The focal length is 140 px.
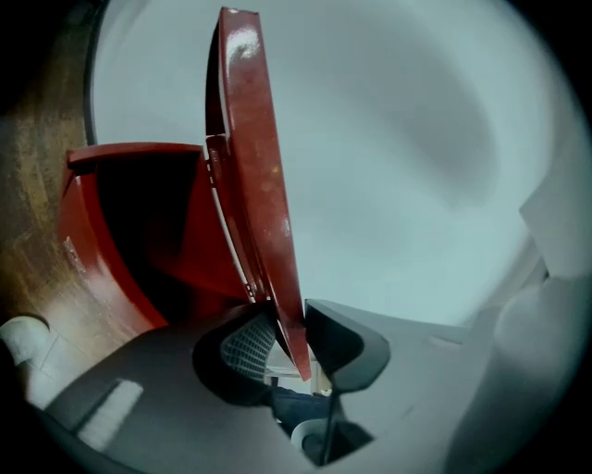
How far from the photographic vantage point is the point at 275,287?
0.250 ft

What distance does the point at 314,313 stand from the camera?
8.6 centimetres

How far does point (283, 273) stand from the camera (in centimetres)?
7.5

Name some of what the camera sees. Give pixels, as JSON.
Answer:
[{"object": "box lid", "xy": [255, 167]}]

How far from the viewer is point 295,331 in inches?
3.70
